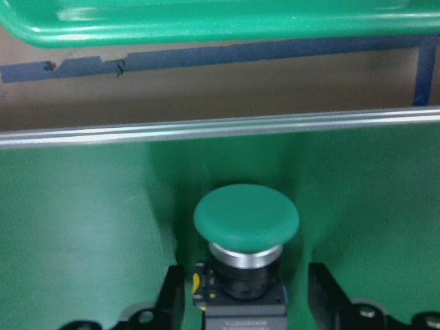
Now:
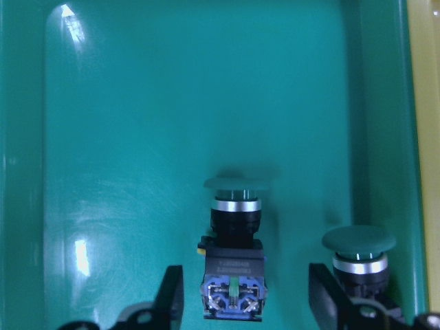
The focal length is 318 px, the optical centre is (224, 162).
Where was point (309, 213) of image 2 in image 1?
out of view
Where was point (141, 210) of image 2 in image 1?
out of view
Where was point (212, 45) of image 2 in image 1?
out of view
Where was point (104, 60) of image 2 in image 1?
out of view
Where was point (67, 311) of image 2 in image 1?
out of view
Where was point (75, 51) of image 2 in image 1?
out of view
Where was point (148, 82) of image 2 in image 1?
out of view
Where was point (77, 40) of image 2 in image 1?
out of view
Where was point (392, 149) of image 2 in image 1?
out of view
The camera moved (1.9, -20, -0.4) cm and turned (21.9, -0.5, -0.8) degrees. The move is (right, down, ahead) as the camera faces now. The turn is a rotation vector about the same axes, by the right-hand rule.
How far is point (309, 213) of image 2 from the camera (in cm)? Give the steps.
In image 1: out of view, so can't triangulate
Estimated depth: about 20.6 cm
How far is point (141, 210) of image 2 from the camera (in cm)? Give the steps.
In image 1: out of view, so can't triangulate
Estimated depth: about 20.5 cm
